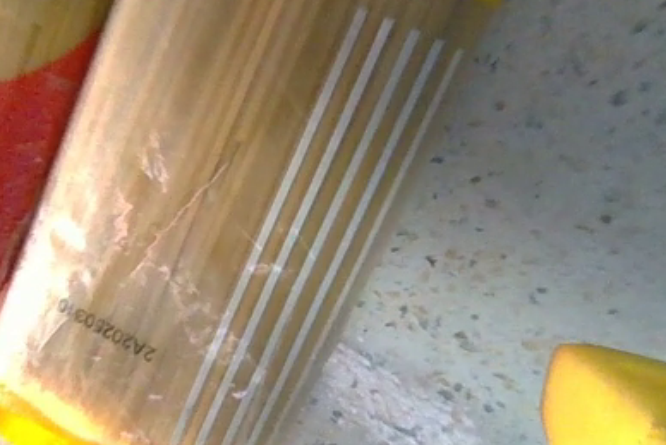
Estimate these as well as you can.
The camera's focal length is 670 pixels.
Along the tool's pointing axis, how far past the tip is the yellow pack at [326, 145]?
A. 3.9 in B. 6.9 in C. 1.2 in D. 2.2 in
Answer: D. 2.2 in
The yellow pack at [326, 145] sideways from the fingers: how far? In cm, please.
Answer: Right by 1.6 cm.
